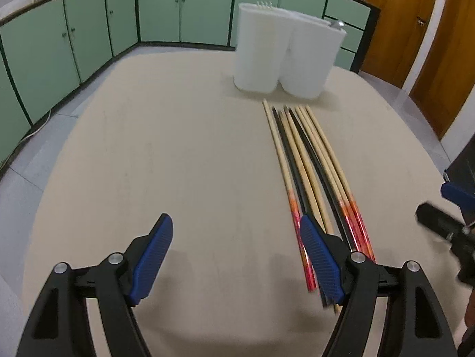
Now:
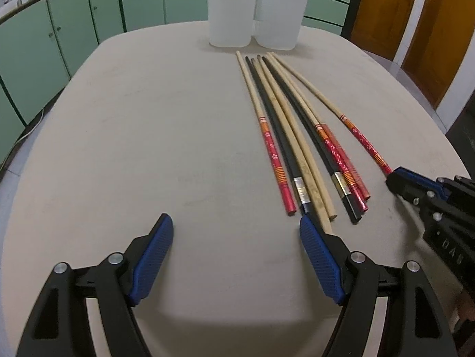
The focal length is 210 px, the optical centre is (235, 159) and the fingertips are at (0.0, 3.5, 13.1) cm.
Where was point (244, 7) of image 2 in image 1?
[275, 53]
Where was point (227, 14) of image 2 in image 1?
[257, 57]
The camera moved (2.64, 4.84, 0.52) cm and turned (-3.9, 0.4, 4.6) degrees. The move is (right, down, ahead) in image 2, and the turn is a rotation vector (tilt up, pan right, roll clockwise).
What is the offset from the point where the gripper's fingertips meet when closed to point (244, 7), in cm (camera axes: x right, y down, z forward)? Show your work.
Same point in image 1: (275, 53)
Lens distortion: too large to triangulate
Estimated depth: about 23.5 cm
Right of the camera: about 1.2 cm
Down from the camera: about -21.0 cm
Offset = (right, down, depth) - fingertips = (1.2, -21.0, 23.5) - (0.0, 3.5, 13.1) = (1.2, -24.5, 10.4) cm
Would closing now pinch that exact spot? no
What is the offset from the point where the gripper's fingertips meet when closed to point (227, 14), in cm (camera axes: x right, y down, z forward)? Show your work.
Same point in image 1: (257, 57)
Lens distortion: too large to triangulate
Estimated depth: about 24.1 cm
Right of the camera: about -1.1 cm
Down from the camera: about -20.2 cm
Offset = (right, down, depth) - fingertips = (-1.1, -20.2, 24.1) - (0.0, 3.5, 13.1) = (-1.1, -23.7, 11.0) cm
Would closing now pinch that exact spot? no
